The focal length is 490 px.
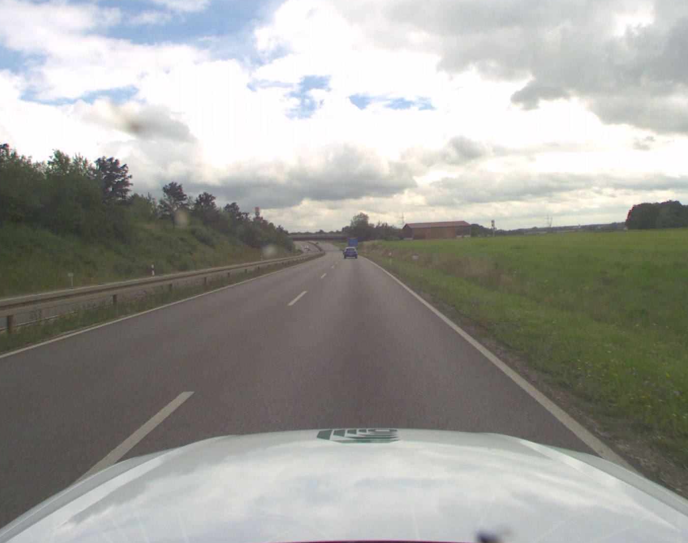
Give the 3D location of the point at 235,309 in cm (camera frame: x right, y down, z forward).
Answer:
(-275, 92, 1258)

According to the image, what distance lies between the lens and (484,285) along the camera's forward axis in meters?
20.9

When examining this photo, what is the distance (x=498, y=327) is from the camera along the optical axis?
8498 millimetres

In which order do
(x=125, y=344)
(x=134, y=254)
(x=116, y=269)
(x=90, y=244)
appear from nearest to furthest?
(x=125, y=344)
(x=116, y=269)
(x=90, y=244)
(x=134, y=254)

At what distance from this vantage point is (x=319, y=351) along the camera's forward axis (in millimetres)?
7287

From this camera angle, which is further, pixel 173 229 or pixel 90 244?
pixel 173 229

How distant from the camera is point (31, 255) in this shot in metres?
34.0

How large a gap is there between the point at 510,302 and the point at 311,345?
8.37 meters

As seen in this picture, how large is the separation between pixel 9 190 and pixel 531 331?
1556 inches

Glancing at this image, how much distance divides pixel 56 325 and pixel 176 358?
4738mm

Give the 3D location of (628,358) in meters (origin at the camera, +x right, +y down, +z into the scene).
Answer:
(3.71, 1.11, 6.44)

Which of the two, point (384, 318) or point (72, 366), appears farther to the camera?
point (384, 318)

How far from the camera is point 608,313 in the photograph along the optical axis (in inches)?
431

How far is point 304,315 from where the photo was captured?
1109 centimetres

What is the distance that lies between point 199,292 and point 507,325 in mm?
13191

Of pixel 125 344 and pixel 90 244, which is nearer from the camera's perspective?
pixel 125 344

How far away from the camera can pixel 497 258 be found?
2504cm

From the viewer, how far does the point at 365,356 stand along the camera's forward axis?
6.83 meters

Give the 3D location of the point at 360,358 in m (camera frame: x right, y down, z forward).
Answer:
(0.23, 1.16, 6.74)

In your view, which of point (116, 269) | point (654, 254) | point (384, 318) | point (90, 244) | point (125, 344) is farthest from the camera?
point (90, 244)

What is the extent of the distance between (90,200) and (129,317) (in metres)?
40.6

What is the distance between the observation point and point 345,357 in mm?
6735

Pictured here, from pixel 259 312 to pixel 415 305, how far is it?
3853mm
